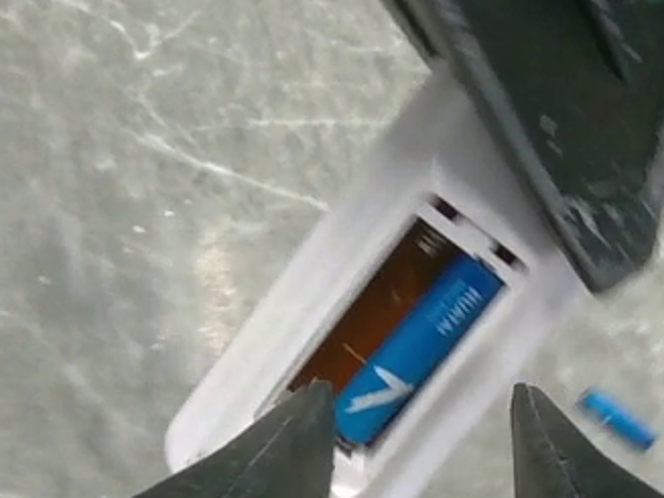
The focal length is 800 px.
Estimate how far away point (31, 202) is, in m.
0.333
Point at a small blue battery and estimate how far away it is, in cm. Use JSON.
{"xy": [443, 316], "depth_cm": 14.9}
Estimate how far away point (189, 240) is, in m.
0.354
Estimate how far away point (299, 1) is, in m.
0.434
